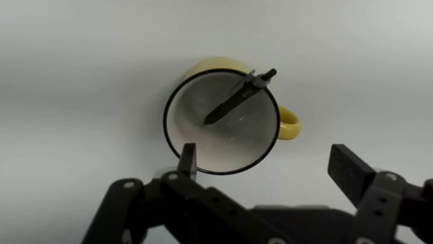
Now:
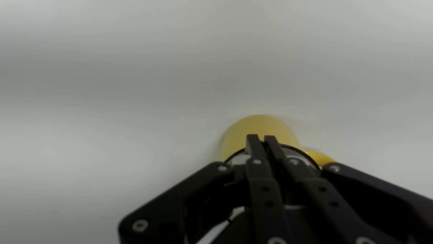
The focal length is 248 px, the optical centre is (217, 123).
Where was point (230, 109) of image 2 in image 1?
[196, 48]
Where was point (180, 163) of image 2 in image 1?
[134, 102]
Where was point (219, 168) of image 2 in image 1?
on the gripper
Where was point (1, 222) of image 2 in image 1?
out of view
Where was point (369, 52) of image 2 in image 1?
[342, 9]
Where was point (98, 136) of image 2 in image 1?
[40, 55]
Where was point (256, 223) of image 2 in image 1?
on the gripper
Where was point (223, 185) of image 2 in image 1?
on the gripper
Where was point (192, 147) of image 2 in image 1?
[150, 86]
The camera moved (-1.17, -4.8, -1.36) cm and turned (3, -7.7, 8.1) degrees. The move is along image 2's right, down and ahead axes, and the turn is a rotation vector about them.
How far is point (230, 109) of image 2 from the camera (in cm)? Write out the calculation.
In image 1: (196, 48)
Lens distortion: small
With the camera's turn undone = (196, 48) rotated by (-3, 7.7, -8.1) degrees = (220, 64)
Parallax in y = 64 - 109 = -45 px
Pixels from centre = 64 - 123 = -59 px
Depth = (focal length · move down - pixels from centre · move ahead) / parallax = (248 · (-4.8) - (-59) · (-1.36)) / (-45) = (-1190.4 - 80.24) / (-45) = -1270.64 / (-45) = 28.2 cm
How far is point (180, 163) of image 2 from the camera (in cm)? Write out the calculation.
In image 1: (134, 102)
Lens distortion: small
With the camera's turn undone = (134, 102) rotated by (-3, 7.7, -8.1) degrees = (169, 125)
Parallax in y = 125 - 163 = -38 px
Pixels from centre = 125 - 123 = 2 px
Depth = (focal length · move down - pixels from centre · move ahead) / parallax = (248 · (-4.8) - 2 · (-1.36)) / (-38) = (-1190.4 - (-2.72)) / (-38) = -1187.68 / (-38) = 31.3 cm
